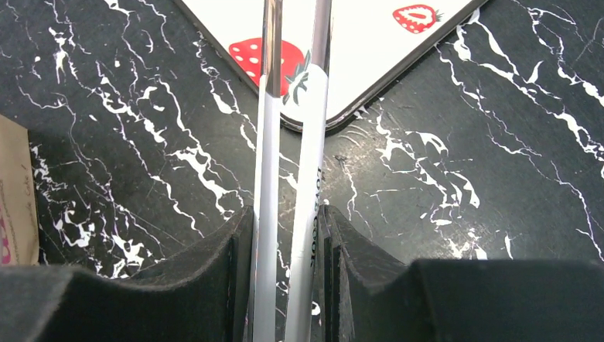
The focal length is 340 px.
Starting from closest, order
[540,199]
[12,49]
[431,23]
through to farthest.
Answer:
[540,199] < [431,23] < [12,49]

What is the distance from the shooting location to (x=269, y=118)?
0.16m

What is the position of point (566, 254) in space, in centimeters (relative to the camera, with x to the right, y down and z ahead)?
(21.4, 6.8, 26.5)

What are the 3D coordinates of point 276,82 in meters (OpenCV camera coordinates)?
(-0.012, -0.042, 0.160)

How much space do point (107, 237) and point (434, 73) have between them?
337 mm

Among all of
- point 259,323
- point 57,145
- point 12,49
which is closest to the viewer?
point 259,323

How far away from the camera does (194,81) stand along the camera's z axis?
0.33 metres

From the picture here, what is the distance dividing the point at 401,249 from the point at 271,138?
17.7 cm

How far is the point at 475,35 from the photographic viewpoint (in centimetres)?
30.0

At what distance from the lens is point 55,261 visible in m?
0.32

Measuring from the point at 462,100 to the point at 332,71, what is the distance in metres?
0.12

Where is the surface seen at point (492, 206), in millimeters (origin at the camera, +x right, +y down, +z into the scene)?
(160, 29, 278)

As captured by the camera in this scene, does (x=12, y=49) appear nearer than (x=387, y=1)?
No

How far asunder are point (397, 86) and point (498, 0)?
0.12 m

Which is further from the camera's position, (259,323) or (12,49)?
(12,49)

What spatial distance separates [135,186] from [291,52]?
0.19 metres

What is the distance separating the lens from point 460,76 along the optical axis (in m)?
0.30

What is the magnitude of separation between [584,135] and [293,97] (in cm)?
25.0

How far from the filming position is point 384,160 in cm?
29.3

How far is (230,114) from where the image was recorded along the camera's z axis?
0.32 meters

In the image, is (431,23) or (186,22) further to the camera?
(186,22)

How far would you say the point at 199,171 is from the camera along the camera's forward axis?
1.023 feet

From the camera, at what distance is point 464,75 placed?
296 mm
